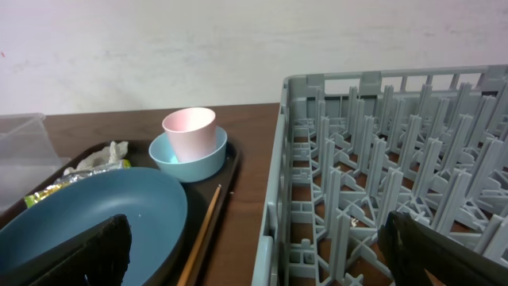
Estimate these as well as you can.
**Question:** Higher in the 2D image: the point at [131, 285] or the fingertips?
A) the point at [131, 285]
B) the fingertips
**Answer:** B)

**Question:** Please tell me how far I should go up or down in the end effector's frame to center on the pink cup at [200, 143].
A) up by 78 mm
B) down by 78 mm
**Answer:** B)

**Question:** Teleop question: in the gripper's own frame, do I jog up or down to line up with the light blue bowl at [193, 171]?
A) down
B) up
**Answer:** A)

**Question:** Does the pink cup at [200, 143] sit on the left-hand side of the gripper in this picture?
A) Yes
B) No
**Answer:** A)

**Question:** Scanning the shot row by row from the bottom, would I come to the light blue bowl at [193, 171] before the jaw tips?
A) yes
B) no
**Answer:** B)

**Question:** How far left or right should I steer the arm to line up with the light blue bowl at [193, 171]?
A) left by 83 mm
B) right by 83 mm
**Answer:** A)

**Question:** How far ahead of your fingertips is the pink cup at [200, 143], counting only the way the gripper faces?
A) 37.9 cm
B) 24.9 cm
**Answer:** B)

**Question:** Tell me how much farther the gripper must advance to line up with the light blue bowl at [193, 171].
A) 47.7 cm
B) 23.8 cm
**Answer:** B)

